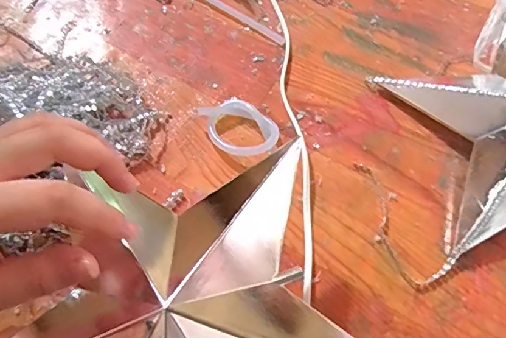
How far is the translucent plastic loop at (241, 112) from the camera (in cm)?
39.1
